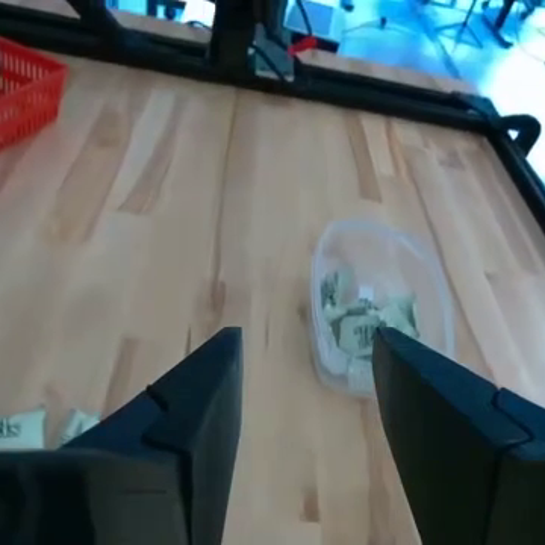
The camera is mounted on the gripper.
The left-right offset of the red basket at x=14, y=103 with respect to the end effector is 9.4 inches left.
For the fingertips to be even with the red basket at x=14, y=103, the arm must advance 14.3 inches.
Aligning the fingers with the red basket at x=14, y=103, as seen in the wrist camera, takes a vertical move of 1.6 inches up.
